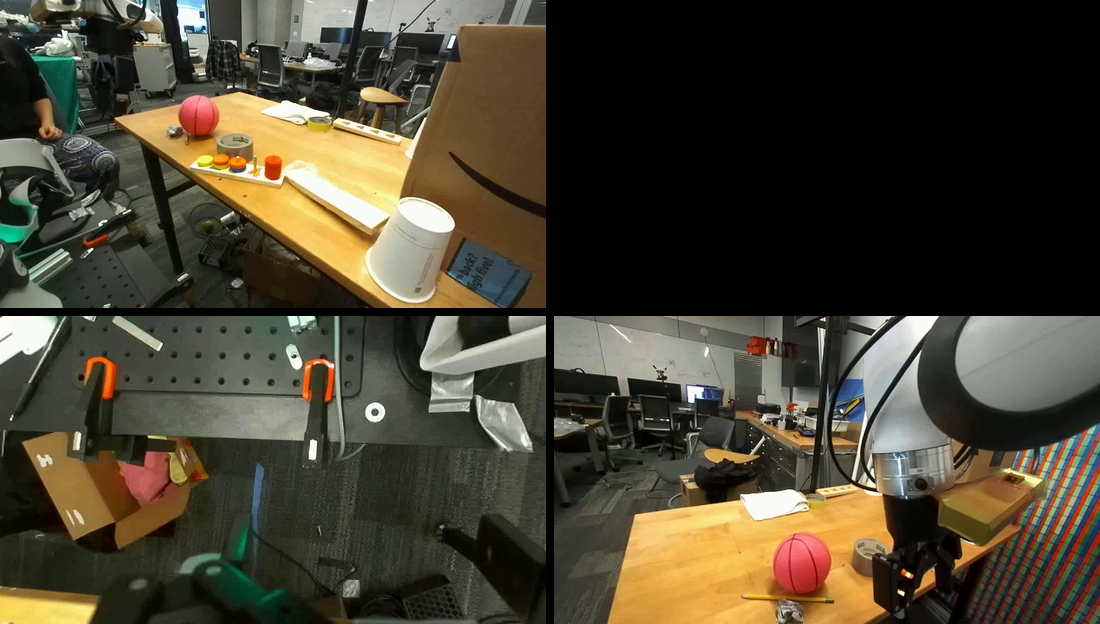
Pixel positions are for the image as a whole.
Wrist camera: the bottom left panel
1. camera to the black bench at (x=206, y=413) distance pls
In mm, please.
It's roughly 445 mm from the lens.
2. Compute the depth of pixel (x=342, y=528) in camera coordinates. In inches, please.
Pixel (x=342, y=528) sits about 47 in away.
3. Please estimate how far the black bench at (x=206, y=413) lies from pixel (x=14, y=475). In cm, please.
Somewhere around 102 cm.
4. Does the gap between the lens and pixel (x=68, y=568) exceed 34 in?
yes
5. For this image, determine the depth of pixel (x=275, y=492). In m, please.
Pixel (x=275, y=492) sits about 1.24 m away.
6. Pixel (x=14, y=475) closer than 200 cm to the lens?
yes
